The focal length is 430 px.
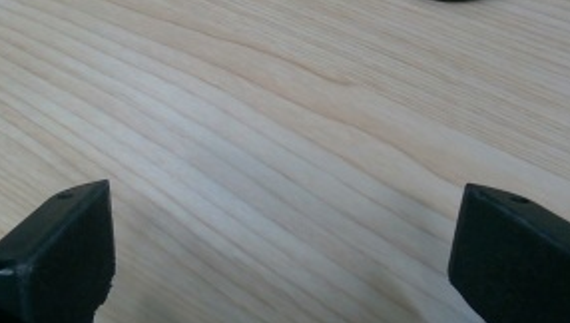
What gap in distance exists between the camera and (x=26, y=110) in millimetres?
137

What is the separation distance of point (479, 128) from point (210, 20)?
0.334 feet

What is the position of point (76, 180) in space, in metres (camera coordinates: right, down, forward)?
(-0.063, 0.006, 0.125)

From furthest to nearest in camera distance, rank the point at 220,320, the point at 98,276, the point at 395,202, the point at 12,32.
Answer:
the point at 12,32 > the point at 395,202 > the point at 220,320 > the point at 98,276

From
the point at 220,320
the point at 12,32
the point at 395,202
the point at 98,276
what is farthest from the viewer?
the point at 12,32

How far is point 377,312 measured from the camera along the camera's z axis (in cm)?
11.2

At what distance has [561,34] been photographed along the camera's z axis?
17.4 centimetres

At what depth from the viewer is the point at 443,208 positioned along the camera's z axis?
0.426ft

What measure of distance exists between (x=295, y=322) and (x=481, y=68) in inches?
4.38

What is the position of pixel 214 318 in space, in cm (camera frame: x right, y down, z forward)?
(-1.8, 4.0, 10.7)

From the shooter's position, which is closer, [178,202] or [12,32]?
[178,202]

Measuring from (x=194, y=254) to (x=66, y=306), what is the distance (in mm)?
49

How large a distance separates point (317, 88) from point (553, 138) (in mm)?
76

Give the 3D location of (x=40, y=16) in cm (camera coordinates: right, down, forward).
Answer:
(-9.5, -5.6, 16.1)

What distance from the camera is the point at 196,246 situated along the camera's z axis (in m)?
0.12

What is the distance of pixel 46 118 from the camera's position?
13.6 cm

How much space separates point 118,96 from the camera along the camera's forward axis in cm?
14.3

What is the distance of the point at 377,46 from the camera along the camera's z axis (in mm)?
164

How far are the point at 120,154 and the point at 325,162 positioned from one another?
64mm

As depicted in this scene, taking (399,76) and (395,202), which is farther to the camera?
(399,76)

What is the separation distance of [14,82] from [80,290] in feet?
0.34

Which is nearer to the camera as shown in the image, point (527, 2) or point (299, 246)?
point (299, 246)

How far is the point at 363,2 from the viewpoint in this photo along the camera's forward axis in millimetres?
176
